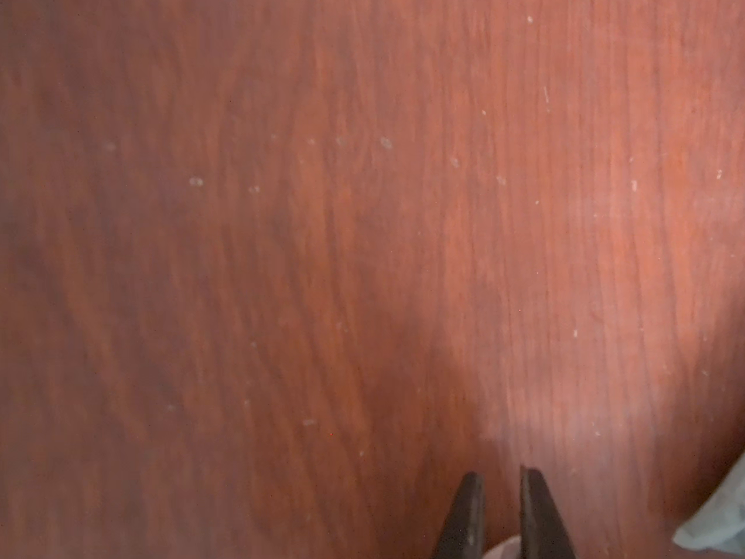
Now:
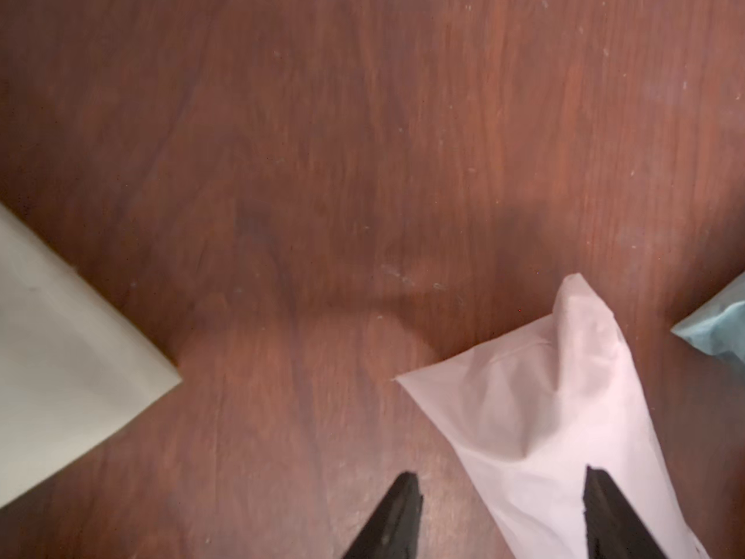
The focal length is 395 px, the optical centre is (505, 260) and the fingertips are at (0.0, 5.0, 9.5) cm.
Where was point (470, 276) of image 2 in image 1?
out of view
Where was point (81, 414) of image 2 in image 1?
out of view
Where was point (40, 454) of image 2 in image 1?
out of view
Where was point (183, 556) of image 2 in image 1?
out of view
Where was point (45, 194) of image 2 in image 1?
out of view
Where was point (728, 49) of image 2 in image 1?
[693, 114]
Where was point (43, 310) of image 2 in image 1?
out of view
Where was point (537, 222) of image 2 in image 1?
[435, 460]
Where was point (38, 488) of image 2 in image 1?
out of view
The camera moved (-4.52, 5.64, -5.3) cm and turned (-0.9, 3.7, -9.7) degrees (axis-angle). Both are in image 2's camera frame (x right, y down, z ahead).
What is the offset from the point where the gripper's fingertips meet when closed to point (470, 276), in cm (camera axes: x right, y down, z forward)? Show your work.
Match in image 1: out of view, so can't triangulate
Depth ≈ 14.7 cm
Right of the camera = (x - centre x) × depth / focal length = (470 - 505) × 14.7 / 395 = -1.3 cm
Down from the camera = (y - centre y) × depth / focal length = (276 - 260) × 14.7 / 395 = 0.6 cm
Offset = (right, down, depth) - fingertips = (-1.3, 0.6, 14.7) - (0.0, 5.0, 9.5) = (-1.3, -4.4, 5.2) cm
Between the fingers? no
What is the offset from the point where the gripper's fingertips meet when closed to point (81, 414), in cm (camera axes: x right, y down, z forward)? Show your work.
Match in image 1: out of view, so can't triangulate
Depth ≈ 9.5 cm
Right of the camera ≈ -10.3 cm
Down from the camera ≈ 3.5 cm
Offset = (right, down, depth) - fingertips = (-10.3, 3.5, 9.5) - (0.0, 5.0, 9.5) = (-10.3, -1.5, 0.0) cm
Between the fingers? no
